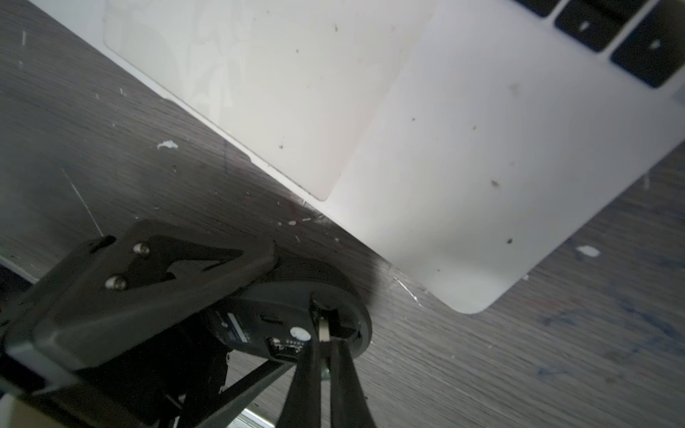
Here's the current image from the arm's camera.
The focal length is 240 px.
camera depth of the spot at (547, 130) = 3.4 inches
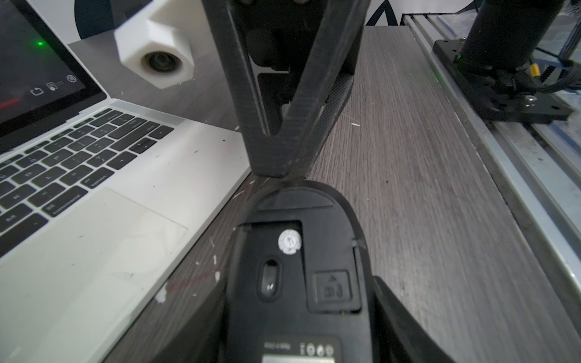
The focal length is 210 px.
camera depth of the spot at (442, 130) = 7.2 inches
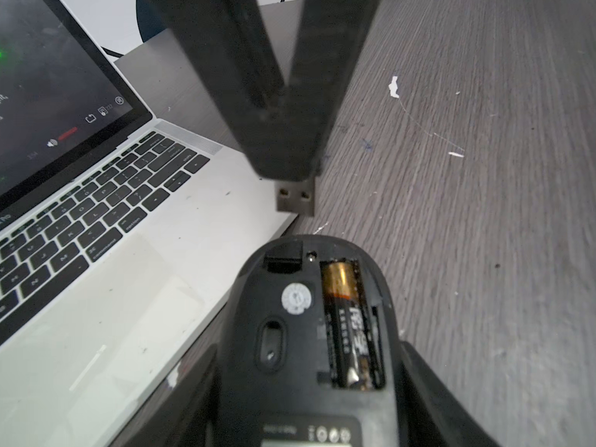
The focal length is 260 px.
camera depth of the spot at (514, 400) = 3.4 inches
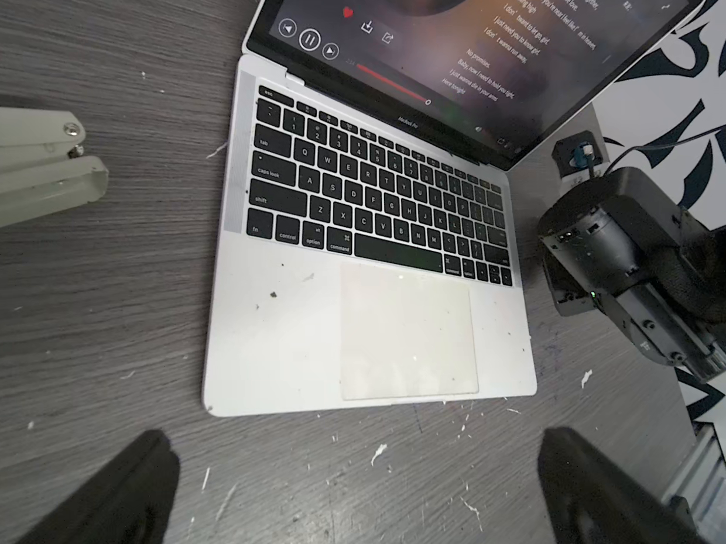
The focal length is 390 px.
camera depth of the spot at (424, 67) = 11.4 inches
